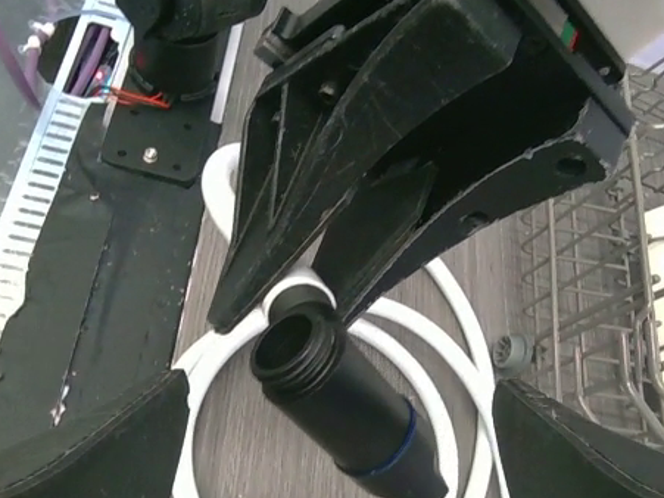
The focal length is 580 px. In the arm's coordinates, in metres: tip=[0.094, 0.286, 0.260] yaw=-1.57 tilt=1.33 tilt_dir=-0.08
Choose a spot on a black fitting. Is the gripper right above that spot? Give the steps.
Black fitting: at (314, 374)
Going straight down, the gripper lands at: (337, 391)
Offset right in the image ≈ -0.012 m
Offset up in the image ≈ -0.004 m
Image right, in the arm's axes = (cos(yaw), sin(yaw)) = (cos(-1.57), sin(-1.57)) = (0.001, -1.000)
Image up, in the arm's axes = (-sin(yaw), cos(yaw)) = (1.000, 0.001)
Move = offset right * image right + offset up * image up = -0.012 * (0.001, -1.000) + (-0.004) * (1.000, 0.001) = (-0.004, 0.012) m
Goal = tip + move = (0.094, 0.286) + (-0.004, 0.012) = (0.090, 0.298) m
Distance to move = sqrt((-0.004)^2 + 0.012^2) = 0.013 m
Lined up (within 0.02 m)? 0.013 < 0.02, so yes
